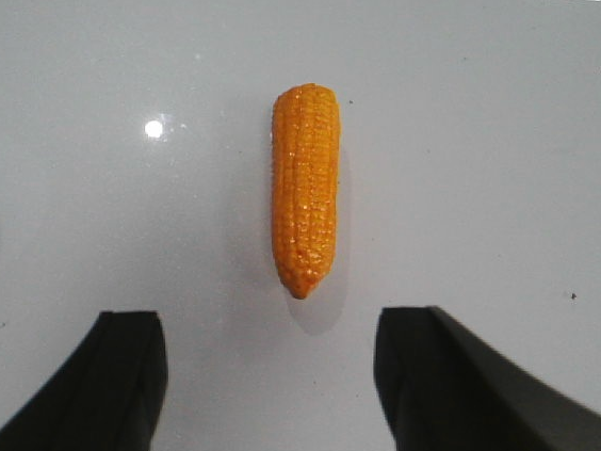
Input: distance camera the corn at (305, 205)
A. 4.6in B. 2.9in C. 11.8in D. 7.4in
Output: C. 11.8in
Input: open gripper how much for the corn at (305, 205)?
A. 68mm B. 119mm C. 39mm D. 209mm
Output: C. 39mm
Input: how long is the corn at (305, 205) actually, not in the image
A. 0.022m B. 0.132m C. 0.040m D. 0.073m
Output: B. 0.132m
